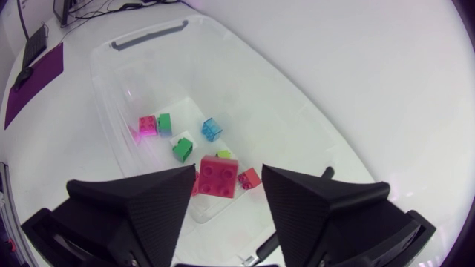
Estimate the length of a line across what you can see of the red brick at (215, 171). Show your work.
Actual size ~ 3.6 cm
Edges: (213, 195), (217, 156)
Size in the image = sqrt((217 - 213)**2 + (195 - 156)**2) = 39 px
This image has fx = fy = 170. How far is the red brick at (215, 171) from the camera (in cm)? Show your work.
Distance = focal length * actual size / size in the image = 170 * 3.6 / 39 = 15.7 cm
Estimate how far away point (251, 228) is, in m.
0.256
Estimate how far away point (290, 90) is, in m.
0.457
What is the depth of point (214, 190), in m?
0.145
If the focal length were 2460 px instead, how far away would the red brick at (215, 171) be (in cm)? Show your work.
Distance = focal length * actual size / size in the image = 2460 * 3.6 / 39 = 227.1 cm
